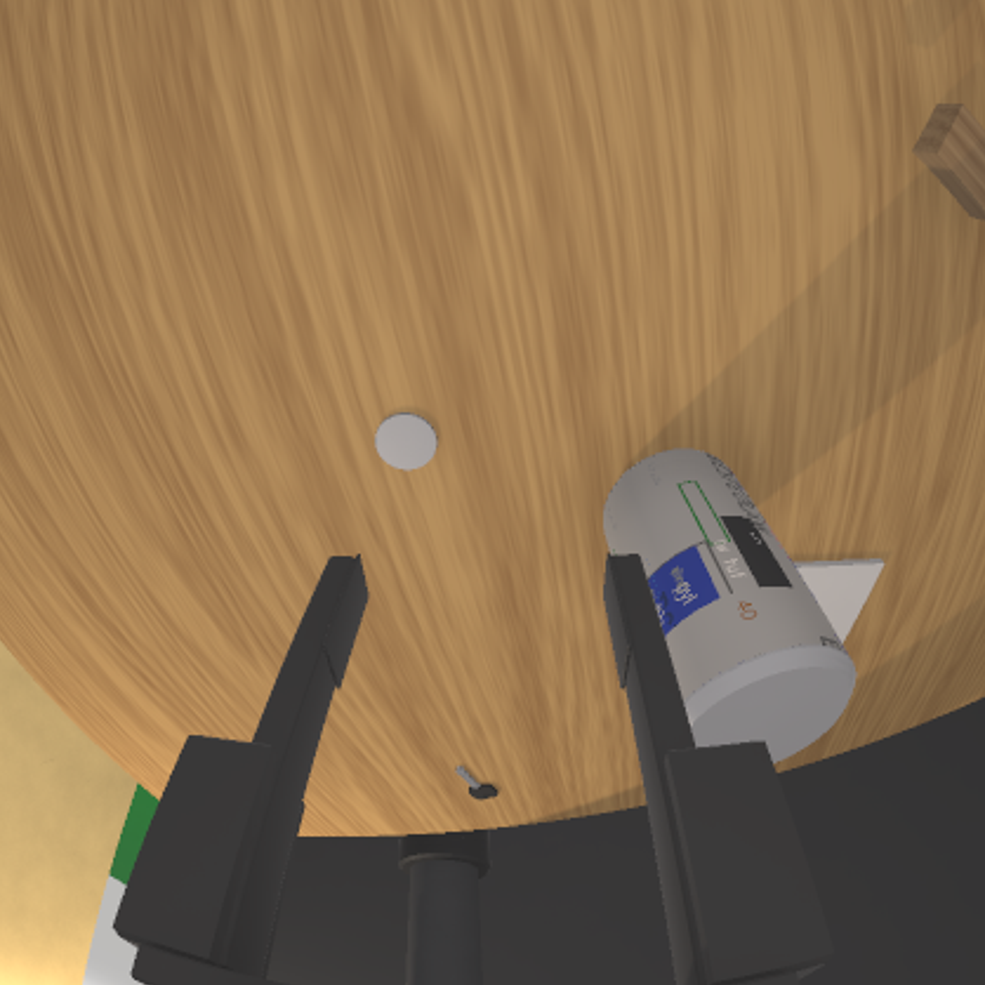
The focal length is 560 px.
L/R of the can w.r.t. gripper: right
the coin camera depth (inches): 9
the spot at x=757, y=441 side relative to gripper (left/right): right
closer to TCP (the block @ x=967, y=161/the key): block
finger-to-spot at x=639, y=408 gap (inches): 5
